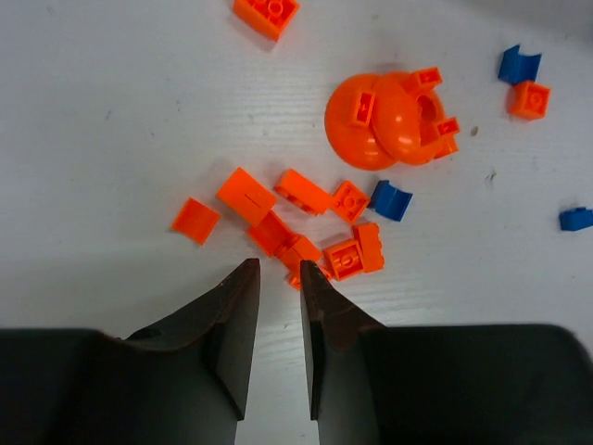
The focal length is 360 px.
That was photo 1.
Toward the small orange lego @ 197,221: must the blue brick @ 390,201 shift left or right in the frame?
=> left
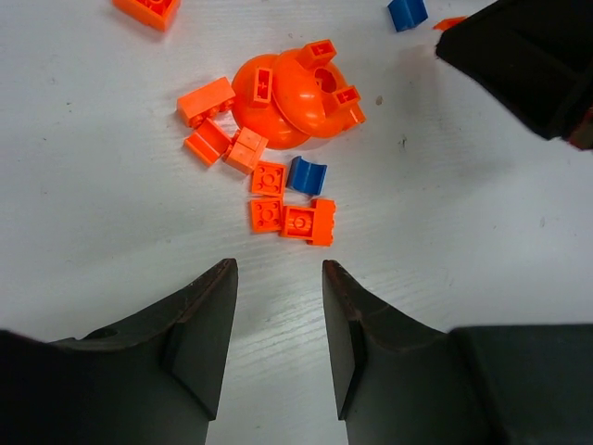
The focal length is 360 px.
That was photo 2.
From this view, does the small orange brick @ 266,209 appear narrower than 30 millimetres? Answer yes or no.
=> yes
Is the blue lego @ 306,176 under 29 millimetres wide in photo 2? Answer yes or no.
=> yes
